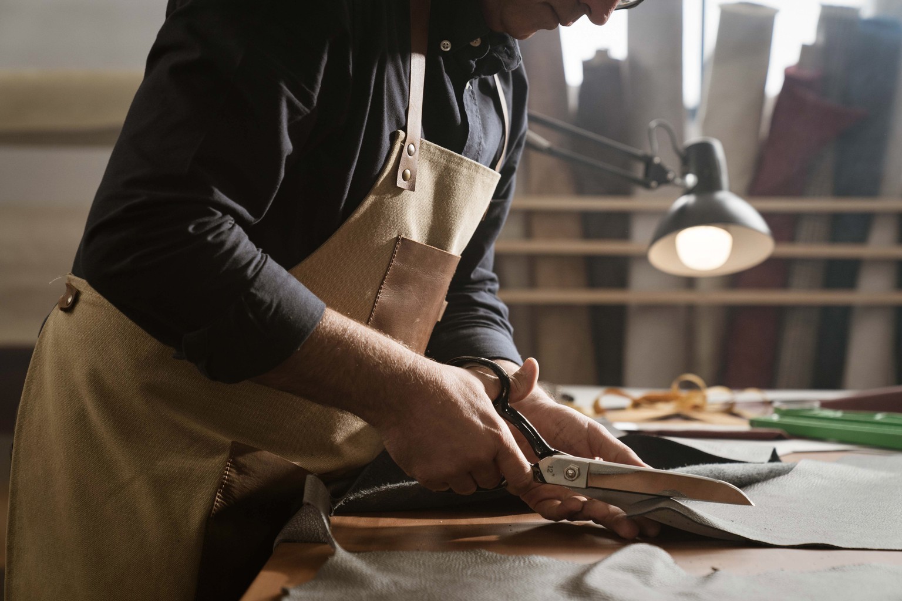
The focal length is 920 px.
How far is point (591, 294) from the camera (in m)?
2.068
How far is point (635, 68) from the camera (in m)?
2.143
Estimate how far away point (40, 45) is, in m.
1.901
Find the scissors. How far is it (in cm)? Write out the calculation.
Location: (600, 470)
Endpoints: (448, 362), (751, 503)
Size in pixels = √((751 − 448)² + (503 − 362)²) = 334 px
Actual size ≈ 27.9 cm
Distance = focal length × actual size ÷ size in pixels = 920 × 27.9 ÷ 334 = 76.9 cm
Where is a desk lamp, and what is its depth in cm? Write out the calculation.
Location: (693, 215)
Endpoints: (531, 112), (766, 257)
Size in pixels = √((766 − 531)² + (257 − 112)²) = 276 px
Actual size ≈ 40.8 cm
Distance = focal length × actual size ÷ size in pixels = 920 × 40.8 ÷ 276 = 136.0 cm
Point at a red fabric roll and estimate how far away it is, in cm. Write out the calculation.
Location: (782, 180)
Endpoints: (741, 385), (812, 72)
Size in pixels = √((812 − 741)² + (385 − 72)²) = 321 px
Actual size ≈ 72.9 cm
Distance = focal length × actual size ÷ size in pixels = 920 × 72.9 ÷ 321 = 208.9 cm
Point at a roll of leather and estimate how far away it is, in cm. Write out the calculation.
Location: (814, 186)
Endpoints: (793, 387), (836, 8)
Size in pixels = √((836 − 793)² + (387 − 8)²) = 381 px
Actual size ≈ 86.0 cm
Distance = focal length × actual size ÷ size in pixels = 920 × 86.0 ÷ 381 = 207.7 cm
